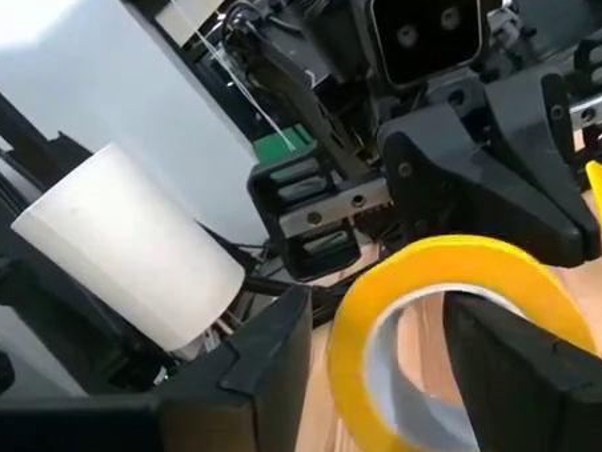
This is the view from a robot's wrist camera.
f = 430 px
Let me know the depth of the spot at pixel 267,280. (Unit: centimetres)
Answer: around 73.2 cm
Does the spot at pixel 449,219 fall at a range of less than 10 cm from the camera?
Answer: no
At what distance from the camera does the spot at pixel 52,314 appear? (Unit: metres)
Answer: around 0.848 m
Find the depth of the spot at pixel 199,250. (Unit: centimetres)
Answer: around 59.4 cm
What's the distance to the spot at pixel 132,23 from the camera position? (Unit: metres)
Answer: around 2.930 m
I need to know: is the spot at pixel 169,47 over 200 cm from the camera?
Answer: yes
